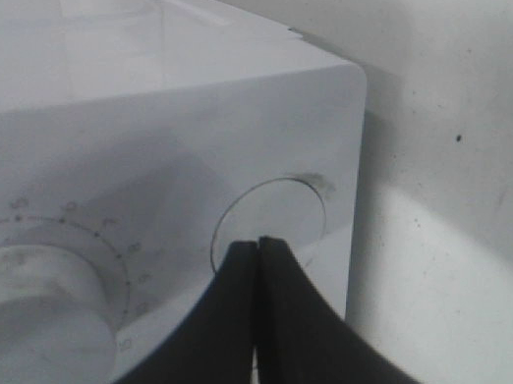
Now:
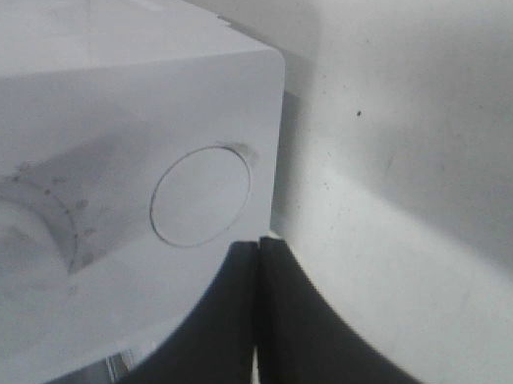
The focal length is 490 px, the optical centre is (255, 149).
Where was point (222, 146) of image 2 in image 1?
[292, 178]
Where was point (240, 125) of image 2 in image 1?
[313, 153]
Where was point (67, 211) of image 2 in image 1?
[118, 255]
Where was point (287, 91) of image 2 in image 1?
[368, 111]
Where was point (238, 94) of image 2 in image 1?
[311, 118]
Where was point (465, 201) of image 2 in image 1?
out of view
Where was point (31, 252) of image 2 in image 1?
[73, 310]
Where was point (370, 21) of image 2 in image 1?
[475, 26]
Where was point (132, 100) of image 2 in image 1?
[188, 130]
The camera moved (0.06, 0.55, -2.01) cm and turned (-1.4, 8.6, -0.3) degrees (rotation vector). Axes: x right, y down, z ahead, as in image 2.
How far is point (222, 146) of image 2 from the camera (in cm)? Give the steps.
Same point in image 1: (292, 178)
Lens distortion: small
With the camera's turn undone = (292, 178) rotated by (1.4, -8.6, 0.3) degrees = (218, 166)
Parallax in y = 166 - 146 = 20 px
Pixels from centre = 166 - 149 = 17 px
Depth = (focal length · move down - pixels from centre · move ahead) / parallax = (490 · 0.55 - 17 · (-2.01)) / 20 = (269.5 - (-34.17)) / 20 = 303.67 / 20 = 15.2 cm
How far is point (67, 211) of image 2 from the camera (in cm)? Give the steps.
Same point in image 1: (118, 255)
Lens distortion: small
With the camera's turn undone = (118, 255) rotated by (1.4, -8.6, 0.3) degrees = (35, 247)
Parallax in y = 247 - 211 = 36 px
Pixels from centre = 247 - 149 = 98 px
Depth = (focal length · move down - pixels from centre · move ahead) / parallax = (490 · 0.55 - 98 · (-2.01)) / 36 = (269.5 - (-196.98)) / 36 = 466.48 / 36 = 13.0 cm
